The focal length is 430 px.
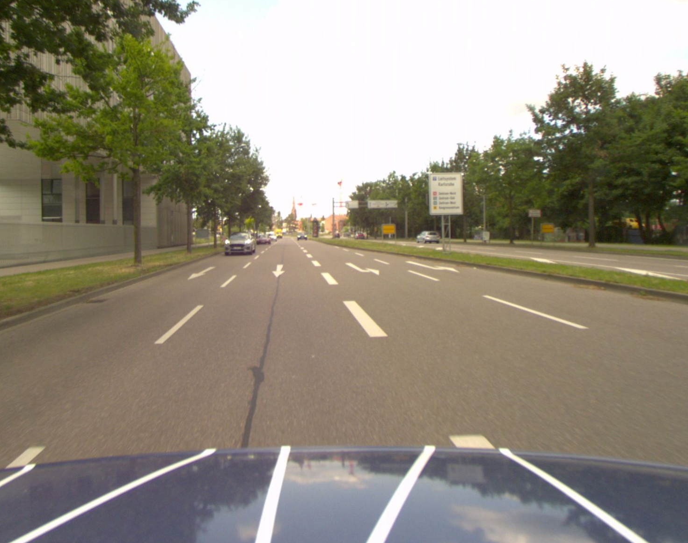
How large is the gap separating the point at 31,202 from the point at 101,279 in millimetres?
34446

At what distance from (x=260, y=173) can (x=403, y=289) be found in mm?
37556

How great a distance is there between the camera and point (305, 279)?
558 inches

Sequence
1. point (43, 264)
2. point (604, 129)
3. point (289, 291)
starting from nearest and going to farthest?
point (289, 291) < point (43, 264) < point (604, 129)

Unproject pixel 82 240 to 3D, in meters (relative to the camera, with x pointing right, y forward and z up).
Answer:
(-16.55, 24.68, 1.89)

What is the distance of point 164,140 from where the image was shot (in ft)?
47.0

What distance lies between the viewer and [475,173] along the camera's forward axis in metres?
41.4

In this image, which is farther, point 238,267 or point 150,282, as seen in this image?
point 238,267

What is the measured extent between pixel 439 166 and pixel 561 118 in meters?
17.7

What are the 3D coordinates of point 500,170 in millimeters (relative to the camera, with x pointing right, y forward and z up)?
(12989, 38071, 8756)

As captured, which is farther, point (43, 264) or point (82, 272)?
point (43, 264)

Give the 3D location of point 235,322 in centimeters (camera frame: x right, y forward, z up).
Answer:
(-204, 771, -94)

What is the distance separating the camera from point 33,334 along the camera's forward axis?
270 inches

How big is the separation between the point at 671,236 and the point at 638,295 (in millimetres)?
37869

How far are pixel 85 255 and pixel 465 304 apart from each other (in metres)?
24.8

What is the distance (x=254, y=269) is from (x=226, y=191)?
20595mm

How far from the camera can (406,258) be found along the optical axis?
893 inches

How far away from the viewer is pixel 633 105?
129 ft

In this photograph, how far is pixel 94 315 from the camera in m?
8.35

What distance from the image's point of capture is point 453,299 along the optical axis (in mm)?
10241

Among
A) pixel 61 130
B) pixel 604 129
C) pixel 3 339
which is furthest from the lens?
pixel 604 129

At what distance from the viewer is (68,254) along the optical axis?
75.9 ft

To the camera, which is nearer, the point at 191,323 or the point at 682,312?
the point at 191,323
